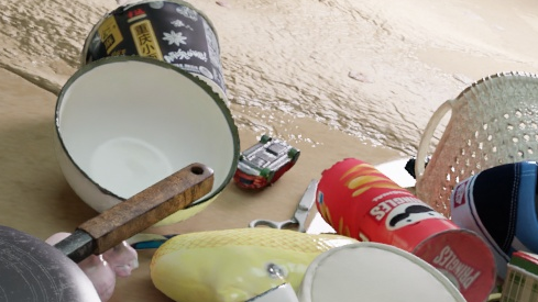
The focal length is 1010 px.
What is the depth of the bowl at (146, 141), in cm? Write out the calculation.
Endpoints: (57, 141), (239, 141)
Physical span ≈ 15.1 cm
Apparent span = 239 - 57 = 182 px
Depth = focal length * physical span / apparent span = 1010 * 15.1 / 182 = 83.8 cm
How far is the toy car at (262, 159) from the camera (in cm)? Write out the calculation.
Endpoints: (238, 186), (287, 143)
Physical span ≈ 6.3 cm
Apparent span = sqrt((287 - 238)^2 + (186 - 143)^2) = 65 px
Depth = focal length * physical span / apparent span = 1010 * 6.3 / 65 = 97.9 cm
